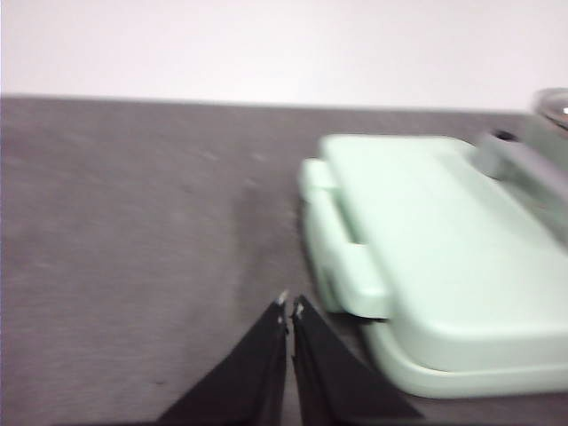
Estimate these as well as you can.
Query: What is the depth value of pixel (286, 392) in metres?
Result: 0.274
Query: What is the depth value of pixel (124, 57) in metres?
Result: 0.639
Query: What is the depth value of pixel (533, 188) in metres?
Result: 0.313
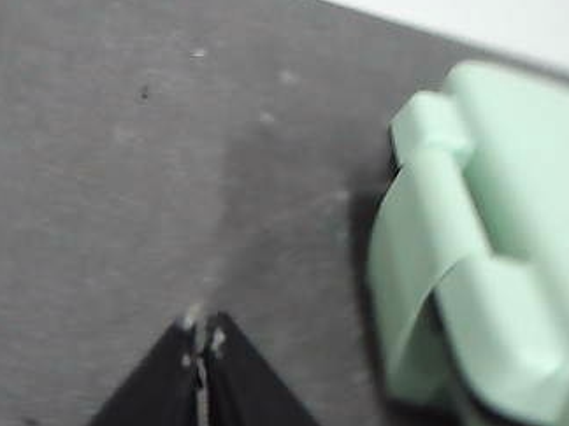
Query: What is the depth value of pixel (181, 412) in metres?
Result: 0.095
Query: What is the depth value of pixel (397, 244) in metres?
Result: 0.332
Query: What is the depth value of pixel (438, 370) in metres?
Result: 0.307
